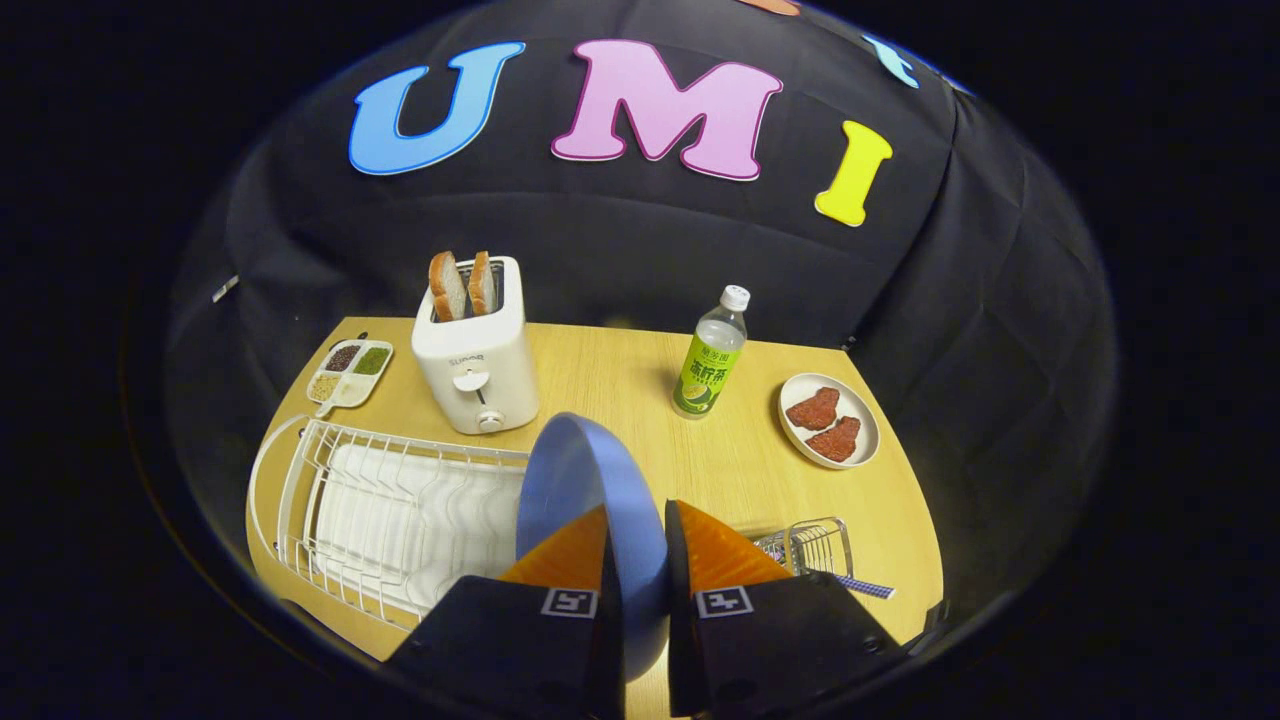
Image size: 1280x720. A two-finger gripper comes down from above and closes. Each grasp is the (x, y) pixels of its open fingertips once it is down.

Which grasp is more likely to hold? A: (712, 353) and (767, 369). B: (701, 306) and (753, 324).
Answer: B

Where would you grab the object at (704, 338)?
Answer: [[706, 309], [750, 320]]

